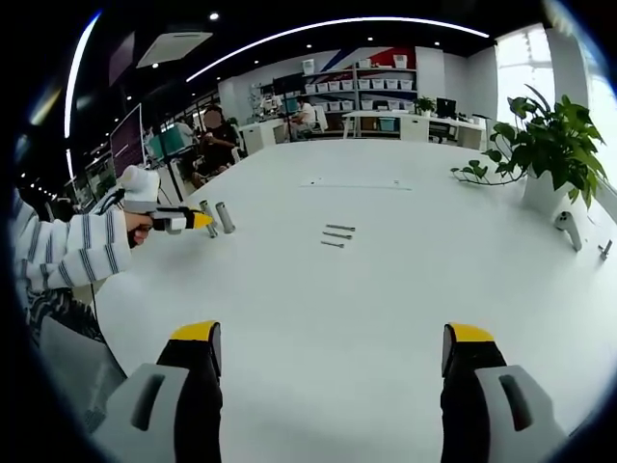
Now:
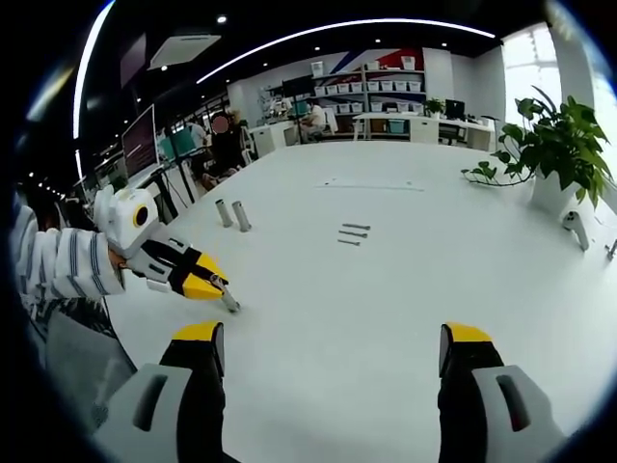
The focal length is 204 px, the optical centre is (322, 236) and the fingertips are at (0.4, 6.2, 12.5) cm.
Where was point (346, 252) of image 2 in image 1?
[331, 254]
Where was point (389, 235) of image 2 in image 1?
[377, 236]
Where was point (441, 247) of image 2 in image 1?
[429, 248]
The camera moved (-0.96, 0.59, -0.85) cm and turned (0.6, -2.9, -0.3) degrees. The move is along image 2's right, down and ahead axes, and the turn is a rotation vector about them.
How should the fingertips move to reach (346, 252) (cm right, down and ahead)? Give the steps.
In image 1: (331, 254)
Lens distortion: small
With the camera's turn undone = (331, 254) rotated by (-0.6, 2.9, 0.3) degrees = (341, 256)
Shift in x = 341 − 346 = -5 px, too small to triangulate
Depth ≈ 31.7 cm
Right of the camera = (x − centre x) × depth / focal length = (346 − 322) × 31.7 / 204 = 3.7 cm
Down from the camera = (y − centre y) × depth / focal length = (252 − 236) × 31.7 / 204 = 2.5 cm
From the fingertips = (right, down, depth) − fingertips = (3.7, 2.5, 31.7) − (0.4, 6.2, 12.5) = (3.3, -3.7, 19.2) cm
Between the fingers? no
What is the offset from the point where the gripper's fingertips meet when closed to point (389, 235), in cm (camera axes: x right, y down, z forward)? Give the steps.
In image 1: (377, 236)
Lens distortion: small
With the camera's turn undone = (377, 236) rotated by (-0.6, 2.9, 0.3) degrees = (388, 238)
Shift in y = 238 − 235 = 3 px, too small to triangulate
Depth ≈ 33.4 cm
Right of the camera ≈ 11.5 cm
Down from the camera ≈ 0.0 cm
From the fingertips = (right, down, depth) − fingertips = (11.5, 0.0, 33.4) − (0.4, 6.2, 12.5) = (11.1, -6.2, 20.9) cm
Between the fingers? no
